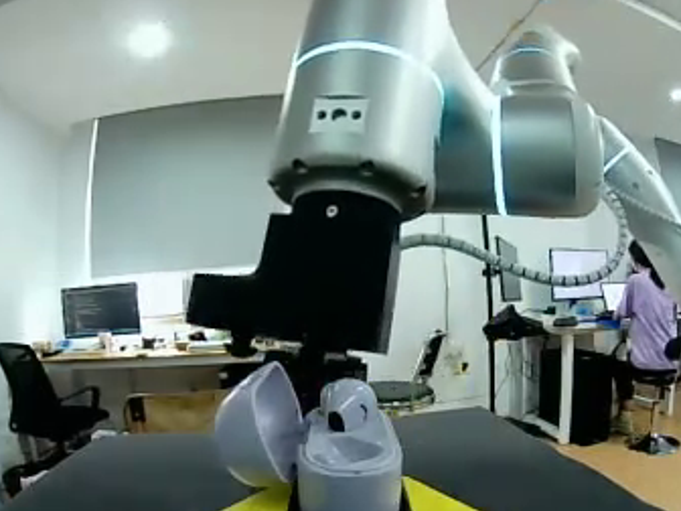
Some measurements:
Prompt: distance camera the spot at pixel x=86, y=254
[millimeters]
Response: 2732 mm

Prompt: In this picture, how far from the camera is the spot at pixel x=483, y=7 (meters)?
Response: 1.920 m

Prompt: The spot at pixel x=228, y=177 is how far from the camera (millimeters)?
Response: 2897 mm

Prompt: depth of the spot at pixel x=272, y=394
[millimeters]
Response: 103 mm

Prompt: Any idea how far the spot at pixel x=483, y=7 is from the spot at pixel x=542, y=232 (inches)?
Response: 66.4 in

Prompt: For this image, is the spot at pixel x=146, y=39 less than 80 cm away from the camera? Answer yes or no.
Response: no

